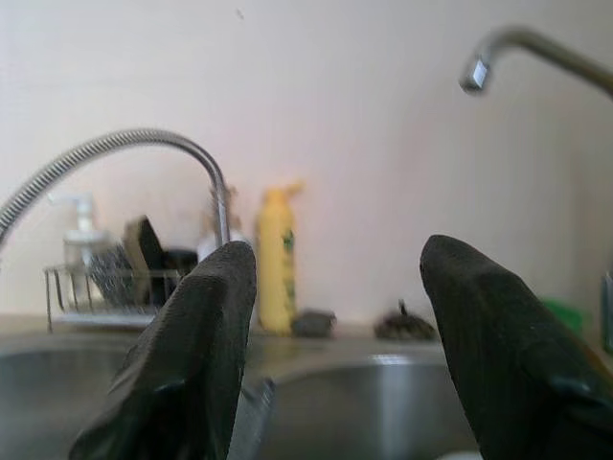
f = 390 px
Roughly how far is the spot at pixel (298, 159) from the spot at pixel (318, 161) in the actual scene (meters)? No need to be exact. 0.03 m
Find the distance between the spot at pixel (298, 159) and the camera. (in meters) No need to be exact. 0.53 m
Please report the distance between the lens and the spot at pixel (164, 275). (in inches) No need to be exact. 20 in
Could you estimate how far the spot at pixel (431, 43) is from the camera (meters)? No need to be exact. 0.49 m
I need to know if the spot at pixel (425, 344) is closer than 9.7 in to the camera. No
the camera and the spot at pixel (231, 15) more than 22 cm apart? Yes
